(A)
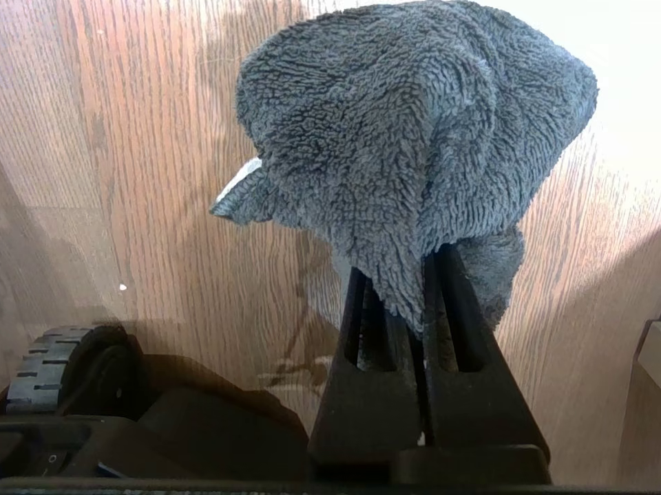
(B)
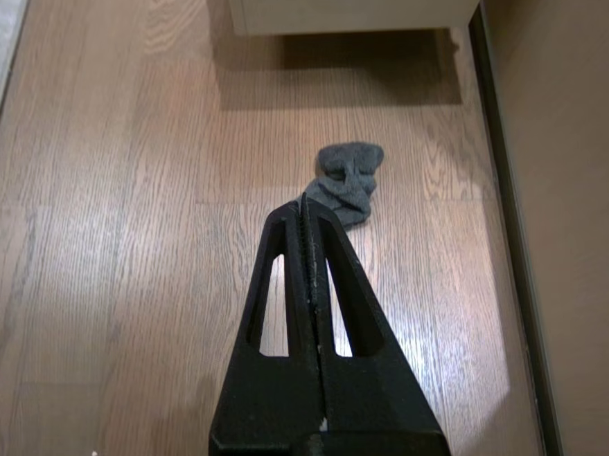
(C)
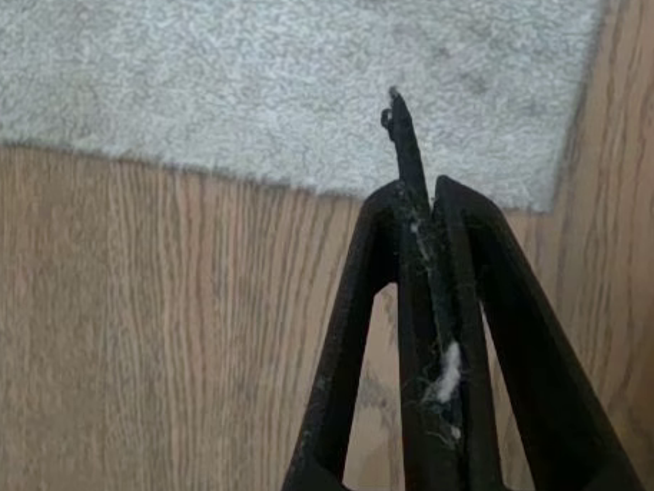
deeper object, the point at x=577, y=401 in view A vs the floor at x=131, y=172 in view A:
the point at x=577, y=401 in view A
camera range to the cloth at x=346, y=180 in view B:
71.1 cm
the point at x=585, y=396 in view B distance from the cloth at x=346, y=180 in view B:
42.1 cm
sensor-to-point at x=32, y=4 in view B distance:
88.5 cm
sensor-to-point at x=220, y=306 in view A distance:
52.5 cm
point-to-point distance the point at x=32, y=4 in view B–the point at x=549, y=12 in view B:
96.5 cm
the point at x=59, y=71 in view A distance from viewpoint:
43.1 cm
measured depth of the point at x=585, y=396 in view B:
55.7 cm
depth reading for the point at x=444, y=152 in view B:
79.7 cm
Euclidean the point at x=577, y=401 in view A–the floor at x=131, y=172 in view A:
61.2 cm
